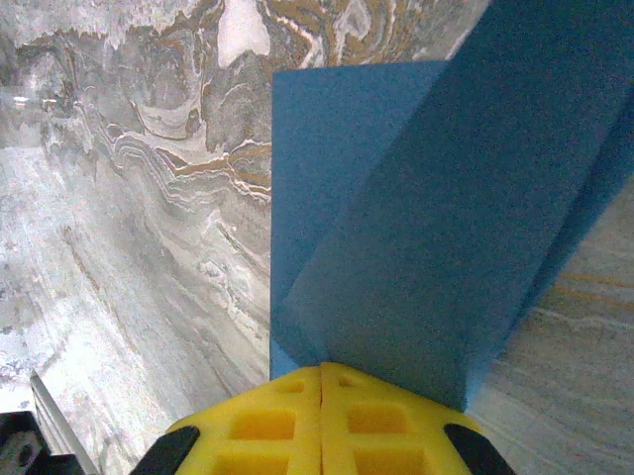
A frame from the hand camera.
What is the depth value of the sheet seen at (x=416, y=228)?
That's 0.070 m.
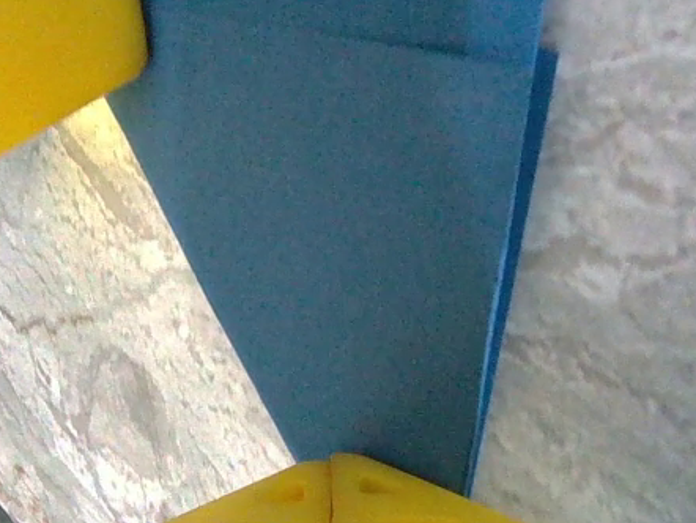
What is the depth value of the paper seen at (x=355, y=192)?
That's 0.078 m.
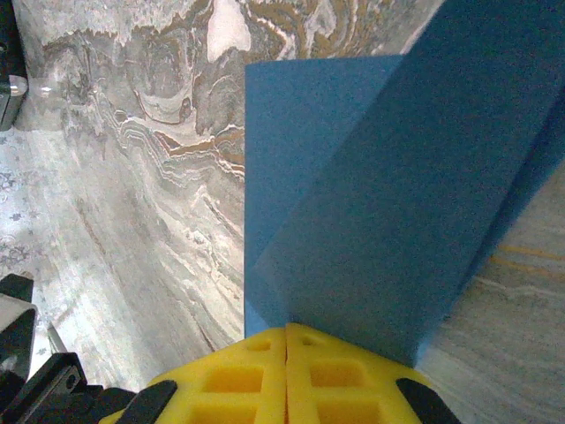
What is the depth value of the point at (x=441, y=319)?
That's 0.064 m.
